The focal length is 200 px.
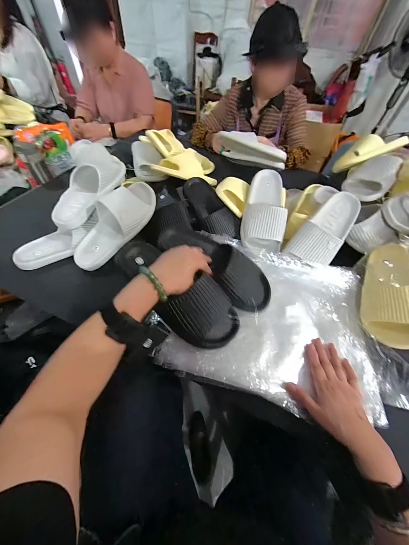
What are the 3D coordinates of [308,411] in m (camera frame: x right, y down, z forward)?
(0.182, 0.243, 0.347)

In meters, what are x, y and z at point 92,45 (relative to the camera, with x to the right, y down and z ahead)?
(-0.571, -1.153, 1.013)

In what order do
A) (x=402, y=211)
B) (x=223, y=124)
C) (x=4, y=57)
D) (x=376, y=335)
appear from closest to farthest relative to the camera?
(x=376, y=335) → (x=402, y=211) → (x=223, y=124) → (x=4, y=57)

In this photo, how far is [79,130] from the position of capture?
3.446 feet

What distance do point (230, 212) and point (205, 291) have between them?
0.290 m

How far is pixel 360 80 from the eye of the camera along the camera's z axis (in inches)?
68.64

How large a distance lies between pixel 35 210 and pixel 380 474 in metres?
1.042

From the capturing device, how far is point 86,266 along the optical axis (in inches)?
19.52

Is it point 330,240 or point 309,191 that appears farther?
point 309,191

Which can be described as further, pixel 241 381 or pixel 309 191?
pixel 309 191

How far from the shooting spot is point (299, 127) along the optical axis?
0.917 m

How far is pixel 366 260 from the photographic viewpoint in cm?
49.8

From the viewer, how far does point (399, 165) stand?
19.92 inches

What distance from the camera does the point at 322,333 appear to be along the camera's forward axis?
43.7 centimetres

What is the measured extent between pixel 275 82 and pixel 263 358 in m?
1.041

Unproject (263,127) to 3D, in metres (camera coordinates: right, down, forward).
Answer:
(0.277, -0.687, 0.942)

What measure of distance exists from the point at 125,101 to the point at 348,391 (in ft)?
5.197

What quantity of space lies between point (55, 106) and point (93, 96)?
0.429m

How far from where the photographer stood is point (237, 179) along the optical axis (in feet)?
2.007

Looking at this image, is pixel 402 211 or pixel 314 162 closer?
pixel 402 211

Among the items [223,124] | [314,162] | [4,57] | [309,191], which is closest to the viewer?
[309,191]

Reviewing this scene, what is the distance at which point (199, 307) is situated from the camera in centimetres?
34.1

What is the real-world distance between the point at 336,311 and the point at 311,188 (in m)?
0.372
